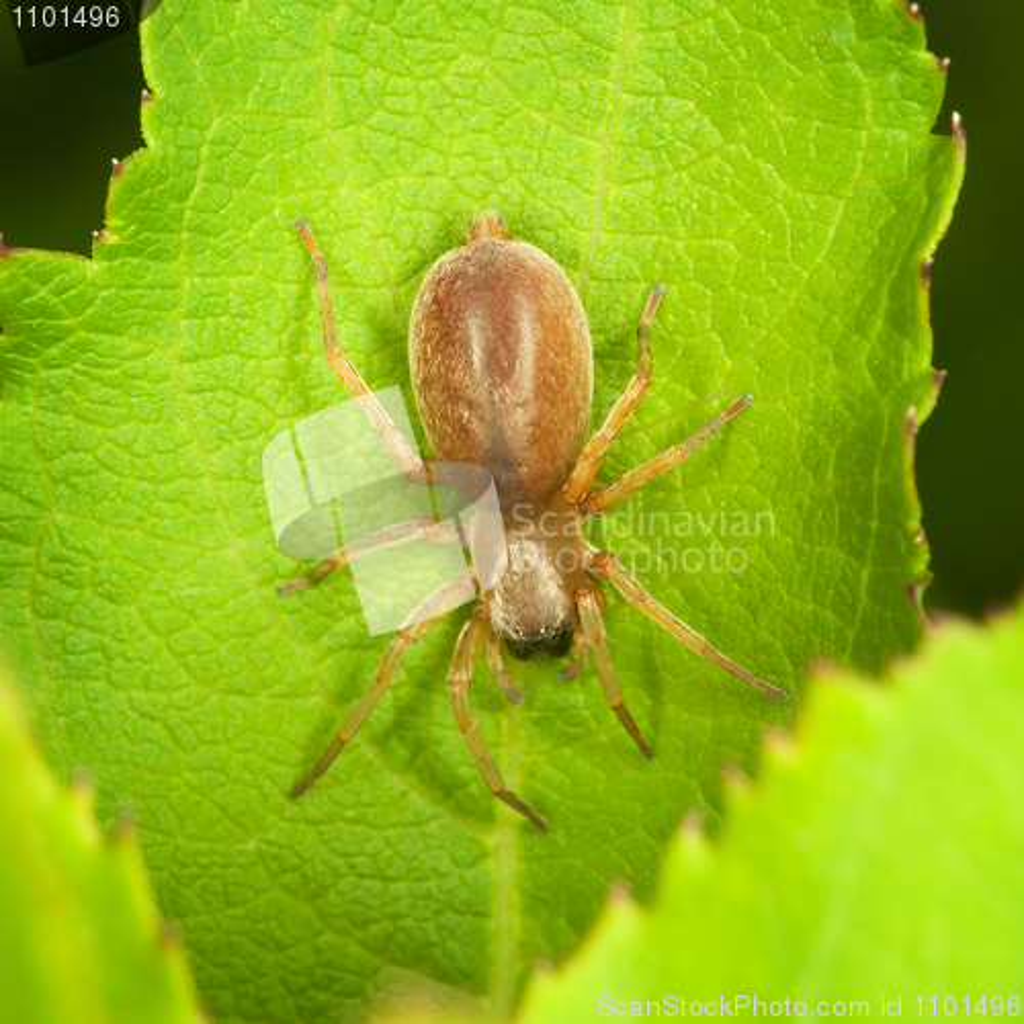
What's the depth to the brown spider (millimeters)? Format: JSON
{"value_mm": 38}
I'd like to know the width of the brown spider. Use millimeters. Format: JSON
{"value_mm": 12}
